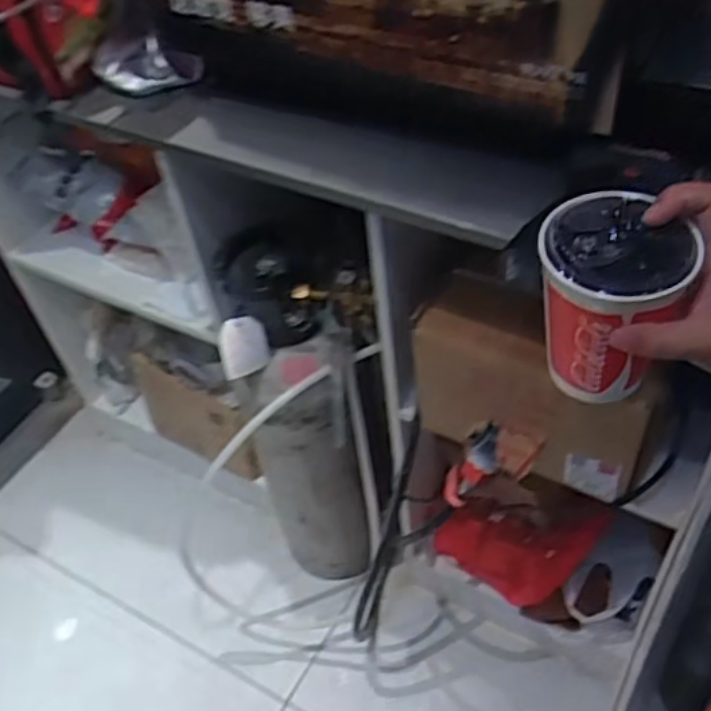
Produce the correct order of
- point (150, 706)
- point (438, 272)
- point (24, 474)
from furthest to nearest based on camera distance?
point (24, 474) → point (150, 706) → point (438, 272)

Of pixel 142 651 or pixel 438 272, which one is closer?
pixel 438 272

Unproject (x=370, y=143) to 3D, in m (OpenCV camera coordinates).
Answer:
(0.016, -0.216, 0.814)

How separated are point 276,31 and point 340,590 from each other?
3.245 ft

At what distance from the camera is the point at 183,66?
3.045ft

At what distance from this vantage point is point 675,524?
925mm

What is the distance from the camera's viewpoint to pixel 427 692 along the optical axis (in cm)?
130.9

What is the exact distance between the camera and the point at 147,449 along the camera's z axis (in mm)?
1643

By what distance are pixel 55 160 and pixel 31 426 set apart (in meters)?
0.71

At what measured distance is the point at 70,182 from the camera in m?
1.30

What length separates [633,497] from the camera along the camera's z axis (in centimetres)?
92.2

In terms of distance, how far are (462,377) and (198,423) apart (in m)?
0.68

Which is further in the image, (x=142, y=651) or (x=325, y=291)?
(x=142, y=651)

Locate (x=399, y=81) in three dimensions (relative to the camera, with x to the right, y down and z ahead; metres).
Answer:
(0.042, -0.262, 0.763)

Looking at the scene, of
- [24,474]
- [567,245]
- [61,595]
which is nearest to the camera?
[567,245]

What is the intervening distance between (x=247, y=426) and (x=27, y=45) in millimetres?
536

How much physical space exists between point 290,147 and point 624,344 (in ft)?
1.68

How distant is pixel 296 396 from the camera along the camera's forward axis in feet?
3.60

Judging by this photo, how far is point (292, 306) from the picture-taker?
1066mm

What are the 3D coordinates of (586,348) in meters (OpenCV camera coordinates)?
(0.134, -0.004, 0.456)

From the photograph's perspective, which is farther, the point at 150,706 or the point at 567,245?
the point at 150,706

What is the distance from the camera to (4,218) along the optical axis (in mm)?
1306

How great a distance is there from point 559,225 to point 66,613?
133.0 centimetres
